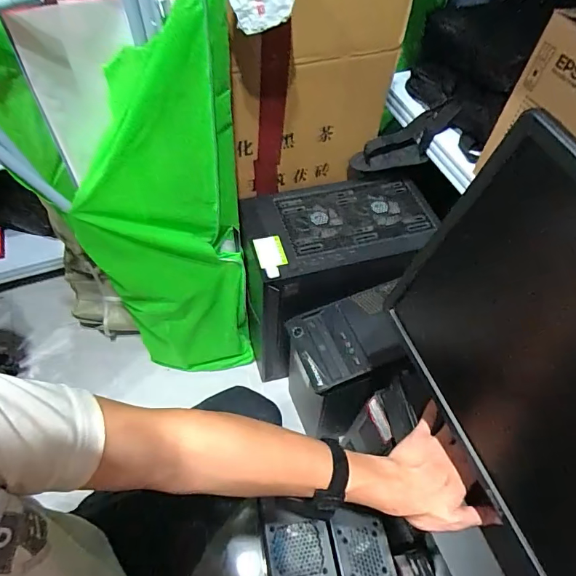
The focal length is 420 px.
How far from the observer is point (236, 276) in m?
0.914

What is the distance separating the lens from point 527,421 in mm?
608

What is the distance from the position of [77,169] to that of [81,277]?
1.731ft

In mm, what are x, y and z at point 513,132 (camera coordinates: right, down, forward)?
(183, -126, 342)

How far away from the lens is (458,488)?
50.1 centimetres

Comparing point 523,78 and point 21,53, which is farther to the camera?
point 523,78

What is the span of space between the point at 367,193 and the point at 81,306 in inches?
30.81

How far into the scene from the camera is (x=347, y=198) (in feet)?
2.859

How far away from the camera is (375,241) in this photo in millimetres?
811

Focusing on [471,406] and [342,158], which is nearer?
[471,406]

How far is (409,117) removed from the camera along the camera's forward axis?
34.60 inches

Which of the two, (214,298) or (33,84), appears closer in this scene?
(33,84)

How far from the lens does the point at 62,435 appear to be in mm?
322

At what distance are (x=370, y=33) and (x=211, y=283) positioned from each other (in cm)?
54.4

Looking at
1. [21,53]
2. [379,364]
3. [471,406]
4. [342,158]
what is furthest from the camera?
[342,158]

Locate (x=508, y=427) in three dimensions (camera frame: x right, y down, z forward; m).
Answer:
(0.324, 0.205, 0.621)

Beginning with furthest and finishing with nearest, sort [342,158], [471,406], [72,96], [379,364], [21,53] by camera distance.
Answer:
1. [342,158]
2. [379,364]
3. [471,406]
4. [72,96]
5. [21,53]

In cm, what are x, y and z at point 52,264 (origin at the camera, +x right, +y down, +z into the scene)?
(-67.5, -6.8, 120.9)

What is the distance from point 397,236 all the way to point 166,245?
447mm

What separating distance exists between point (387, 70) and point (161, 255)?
1.766 ft

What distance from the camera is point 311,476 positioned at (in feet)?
1.437

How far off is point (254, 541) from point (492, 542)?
576mm

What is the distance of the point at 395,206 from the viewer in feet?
2.843
